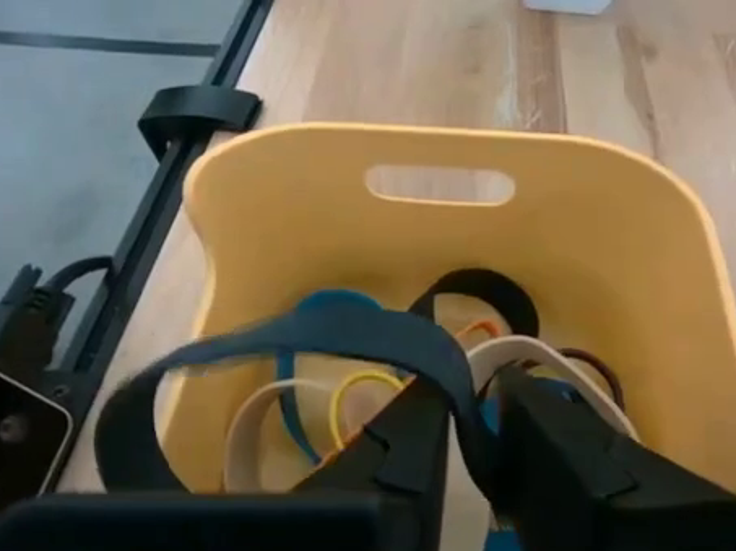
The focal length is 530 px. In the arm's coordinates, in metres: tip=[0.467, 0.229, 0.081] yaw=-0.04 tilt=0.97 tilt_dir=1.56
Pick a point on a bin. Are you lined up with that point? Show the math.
Bin: at (598, 236)
Where the gripper would land if it went straight down: (461, 489)
Gap right in the image ~ 0.045 m
Gap up in the image ~ 0.065 m
Image right, in the arm's axes = (cos(yaw), sin(yaw)) = (cos(-0.04), sin(-0.04)) = (0.999, -0.040)
Image up, in the arm's axes = (-sin(yaw), cos(yaw)) = (0.040, 0.999)
Move = gap right * image right + gap up * image up = 0.045 * (0.999, -0.040) + 0.065 * (0.040, 0.999) = (0.048, 0.063) m
Goal = tip + move = (0.467, 0.229) + (0.048, 0.063) = (0.515, 0.292) m
Distance to move = sqrt(0.048**2 + 0.063**2) = 0.079 m
Lined up (within 0.02 m)? 0.079 >= 0.02, so no
